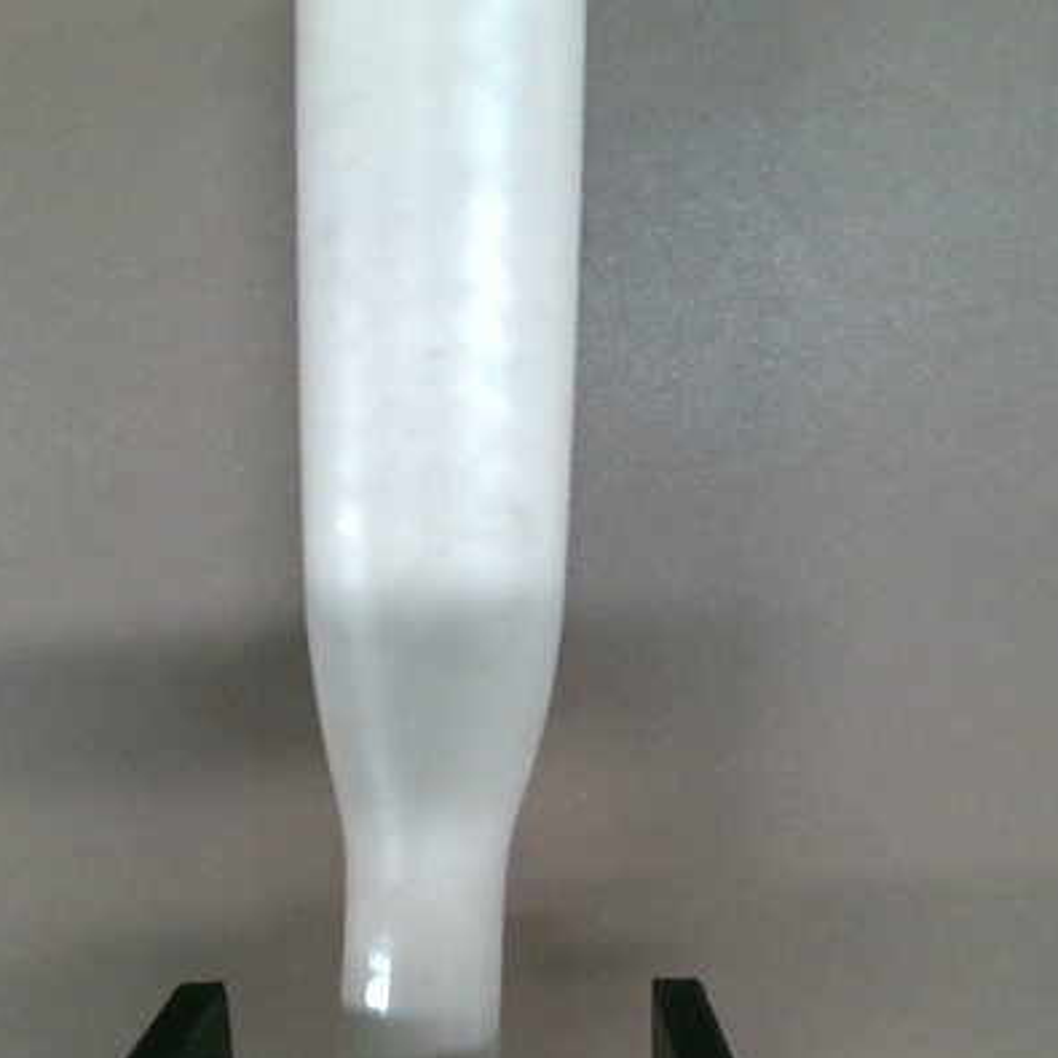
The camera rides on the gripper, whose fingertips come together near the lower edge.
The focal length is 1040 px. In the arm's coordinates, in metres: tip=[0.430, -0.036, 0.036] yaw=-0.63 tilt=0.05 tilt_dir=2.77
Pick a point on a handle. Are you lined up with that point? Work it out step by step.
Handle: pixel (435, 534)
Where the gripper would land: (439, 1024)
Gap right in the image ≈ 0.002 m
Gap up in the image ≈ 0.077 m
Image right, in the arm's axes = (cos(yaw), sin(yaw)) = (cos(-0.63), sin(-0.63)) = (0.808, -0.589)
Image up, in the arm's axes = (-sin(yaw), cos(yaw)) = (0.589, 0.808)
Move = gap right × image right + gap up × image up = 0.002 × (0.808, -0.589) + 0.077 × (0.589, 0.808) = (0.047, 0.061) m
New position = tip + move = (0.430, -0.036) + (0.047, 0.061) = (0.477, 0.025) m
Length of the move = √(0.047² + 0.061²) = 0.077 m
Lined up (within 0.02 m)? 0.077 ≥ 0.02, so no
